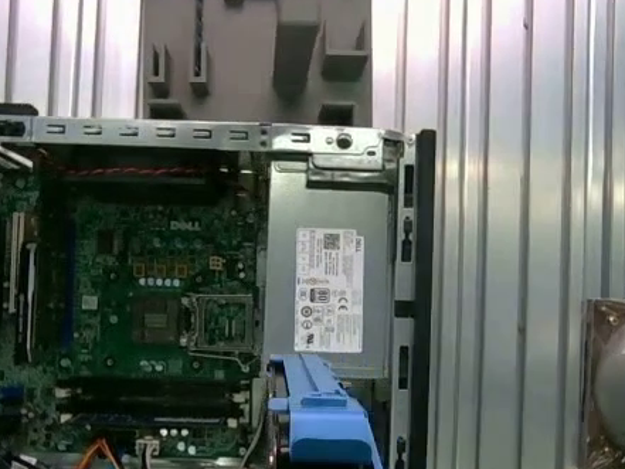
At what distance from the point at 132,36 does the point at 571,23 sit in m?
0.416

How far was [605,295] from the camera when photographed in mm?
538

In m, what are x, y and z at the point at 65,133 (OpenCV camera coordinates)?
(-0.149, -0.061, 0.336)

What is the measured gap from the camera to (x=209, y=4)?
527mm

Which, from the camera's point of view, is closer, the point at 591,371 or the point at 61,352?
the point at 61,352

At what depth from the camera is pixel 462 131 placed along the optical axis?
546 mm

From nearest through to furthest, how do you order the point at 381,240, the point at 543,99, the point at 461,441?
1. the point at 381,240
2. the point at 461,441
3. the point at 543,99

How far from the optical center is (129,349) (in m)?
0.478

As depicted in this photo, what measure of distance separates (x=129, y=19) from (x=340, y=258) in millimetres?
332

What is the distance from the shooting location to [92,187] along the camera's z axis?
1.221ft

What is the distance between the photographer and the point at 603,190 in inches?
21.62

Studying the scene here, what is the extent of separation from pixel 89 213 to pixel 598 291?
47.3 centimetres

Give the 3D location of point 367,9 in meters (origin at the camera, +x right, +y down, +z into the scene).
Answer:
(0.050, -0.208, 0.541)

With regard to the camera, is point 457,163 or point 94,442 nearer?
point 94,442

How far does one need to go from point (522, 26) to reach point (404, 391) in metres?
0.392

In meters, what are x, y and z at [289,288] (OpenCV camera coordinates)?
(-0.015, 0.034, 0.354)

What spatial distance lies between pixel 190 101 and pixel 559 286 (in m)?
0.382

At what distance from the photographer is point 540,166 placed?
21.51 inches

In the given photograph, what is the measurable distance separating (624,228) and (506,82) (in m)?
0.177

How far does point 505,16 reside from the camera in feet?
1.837

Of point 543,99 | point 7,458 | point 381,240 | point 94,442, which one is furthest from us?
point 543,99

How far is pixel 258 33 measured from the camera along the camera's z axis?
1.733ft

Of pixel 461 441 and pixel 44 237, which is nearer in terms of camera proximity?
pixel 44 237
